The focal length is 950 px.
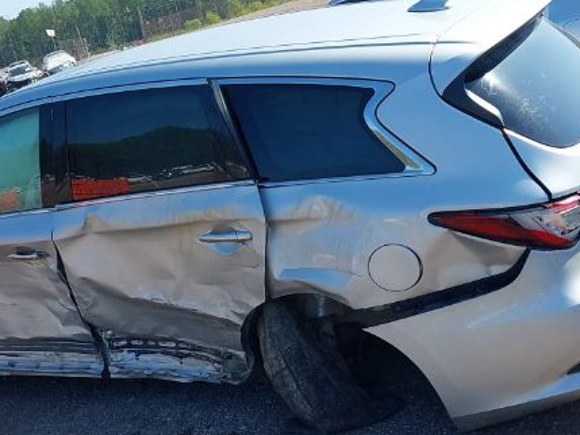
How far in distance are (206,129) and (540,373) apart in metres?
1.78

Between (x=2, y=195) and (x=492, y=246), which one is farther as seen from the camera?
(x=2, y=195)

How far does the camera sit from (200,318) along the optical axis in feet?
14.6

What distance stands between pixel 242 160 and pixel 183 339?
38.3 inches

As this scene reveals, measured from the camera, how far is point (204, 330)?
4478 mm

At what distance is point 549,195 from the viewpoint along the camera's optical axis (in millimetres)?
3639

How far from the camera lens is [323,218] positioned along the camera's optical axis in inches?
157

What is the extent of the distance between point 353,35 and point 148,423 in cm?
223

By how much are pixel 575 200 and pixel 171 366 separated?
209 cm

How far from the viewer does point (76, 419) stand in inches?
202

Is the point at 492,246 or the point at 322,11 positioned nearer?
the point at 492,246

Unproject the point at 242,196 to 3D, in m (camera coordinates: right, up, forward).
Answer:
(-0.21, 0.09, 4.17)

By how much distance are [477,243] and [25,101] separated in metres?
2.54

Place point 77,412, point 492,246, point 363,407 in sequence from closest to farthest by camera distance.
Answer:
1. point 492,246
2. point 363,407
3. point 77,412

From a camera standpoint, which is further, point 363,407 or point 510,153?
point 363,407

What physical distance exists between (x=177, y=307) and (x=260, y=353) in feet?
1.48

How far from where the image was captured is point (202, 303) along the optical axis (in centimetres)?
441

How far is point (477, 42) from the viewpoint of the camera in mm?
4001

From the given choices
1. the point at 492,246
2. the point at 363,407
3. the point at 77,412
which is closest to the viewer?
the point at 492,246

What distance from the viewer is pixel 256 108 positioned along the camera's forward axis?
13.9ft

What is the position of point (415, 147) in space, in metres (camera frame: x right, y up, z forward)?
(0.50, 0.28, 3.83)

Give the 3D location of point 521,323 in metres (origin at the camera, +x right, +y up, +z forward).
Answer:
(0.87, -0.40, 3.68)

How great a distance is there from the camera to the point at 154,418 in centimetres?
494
